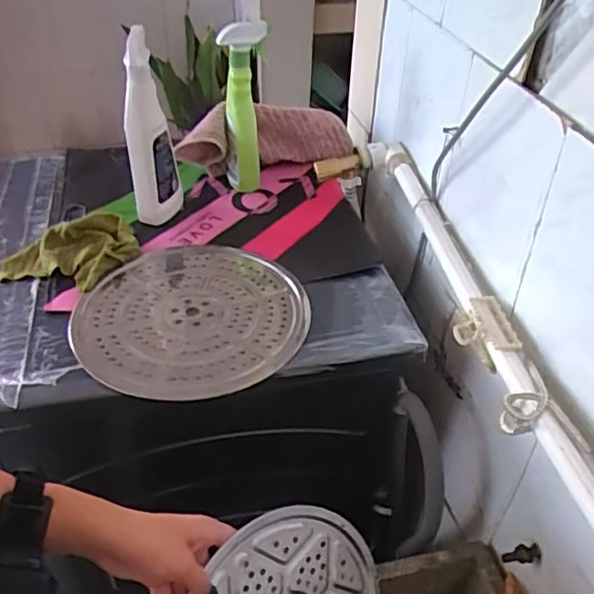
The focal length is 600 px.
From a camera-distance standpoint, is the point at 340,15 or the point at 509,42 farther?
the point at 340,15

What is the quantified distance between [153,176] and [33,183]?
0.707ft

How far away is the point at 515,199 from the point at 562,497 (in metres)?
0.332

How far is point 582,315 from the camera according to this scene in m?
0.547

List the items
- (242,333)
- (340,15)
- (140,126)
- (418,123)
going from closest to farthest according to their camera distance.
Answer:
1. (242,333)
2. (140,126)
3. (418,123)
4. (340,15)

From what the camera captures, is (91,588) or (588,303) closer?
(588,303)

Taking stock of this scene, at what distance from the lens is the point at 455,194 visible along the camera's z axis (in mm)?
740

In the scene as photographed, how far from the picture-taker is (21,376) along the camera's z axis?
0.637 meters

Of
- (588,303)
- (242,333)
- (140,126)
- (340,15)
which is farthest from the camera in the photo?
(340,15)

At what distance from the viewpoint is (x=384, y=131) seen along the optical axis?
0.969 metres

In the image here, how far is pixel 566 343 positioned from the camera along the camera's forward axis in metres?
0.577

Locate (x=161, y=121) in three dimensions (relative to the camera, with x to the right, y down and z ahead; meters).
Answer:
(-0.178, -0.229, 0.784)

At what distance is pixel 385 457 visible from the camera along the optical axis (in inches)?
33.12

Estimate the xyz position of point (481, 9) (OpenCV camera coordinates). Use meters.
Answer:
(0.252, -0.394, 0.821)

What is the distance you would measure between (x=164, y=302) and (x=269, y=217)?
223 mm

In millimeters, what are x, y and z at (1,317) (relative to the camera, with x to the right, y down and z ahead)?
(-350, 24, 710)

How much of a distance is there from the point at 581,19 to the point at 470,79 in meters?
0.181

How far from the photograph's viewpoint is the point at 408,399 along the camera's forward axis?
75.5cm

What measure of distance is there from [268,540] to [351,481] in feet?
1.063

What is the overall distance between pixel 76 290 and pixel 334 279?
0.329 m

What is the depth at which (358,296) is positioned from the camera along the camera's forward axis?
0.774m

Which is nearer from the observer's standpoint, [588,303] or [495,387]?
[588,303]

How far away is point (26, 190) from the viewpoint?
0.882m
